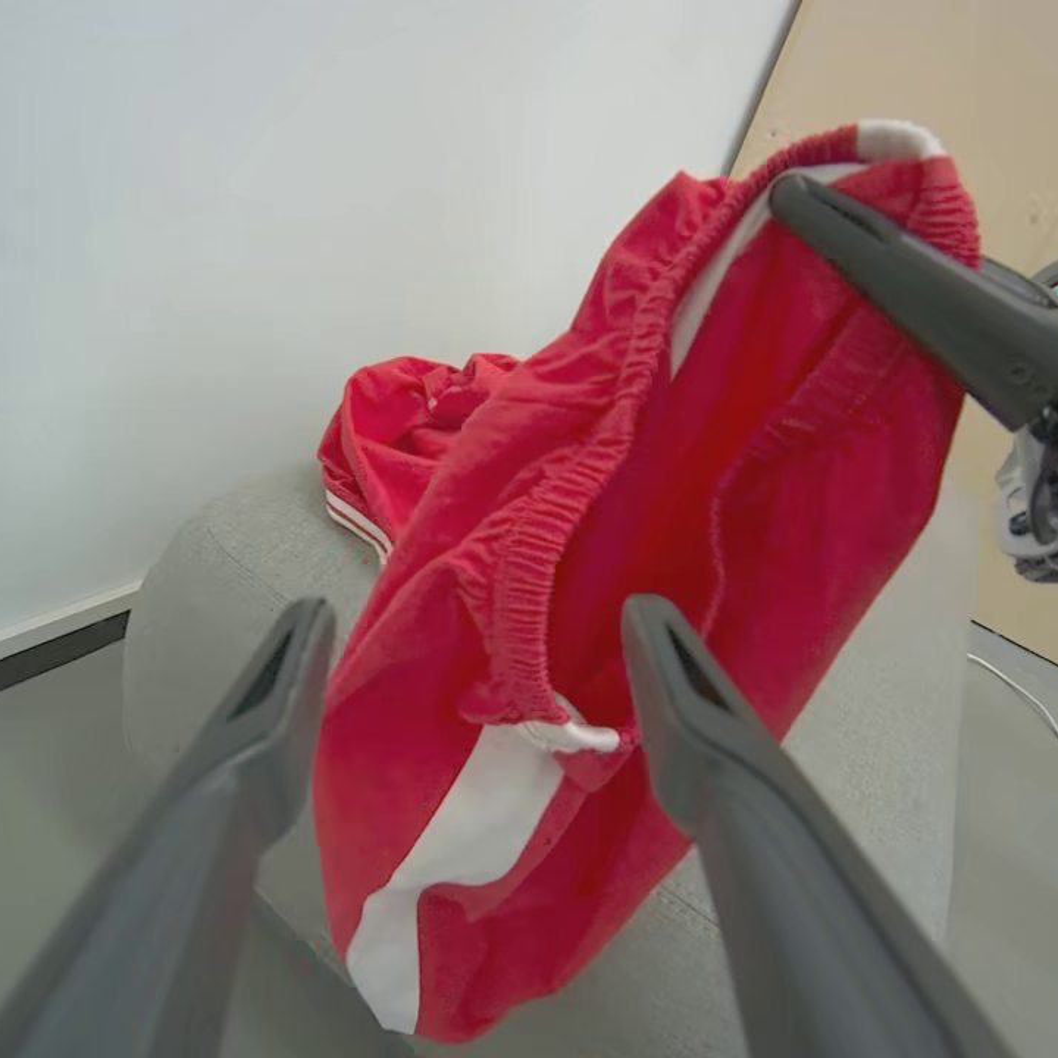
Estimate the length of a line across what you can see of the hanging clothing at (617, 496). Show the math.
Actual size ~ 29.3 cm
Edge pixels: (320, 855), (922, 130)
Size in pixels = sqrt((922 - 320)**2 + (855 - 130)**2) = 942 px
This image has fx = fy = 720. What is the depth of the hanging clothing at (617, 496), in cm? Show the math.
Depth = focal length * actual size / size in pixels = 720 * 29.3 / 942 = 22.4 cm
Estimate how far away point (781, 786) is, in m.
0.073
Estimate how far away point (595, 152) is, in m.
1.107
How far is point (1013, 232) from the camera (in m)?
1.278
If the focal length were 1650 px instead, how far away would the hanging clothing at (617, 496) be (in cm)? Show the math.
Depth = focal length * actual size / size in pixels = 1650 * 29.3 / 942 = 51.3 cm
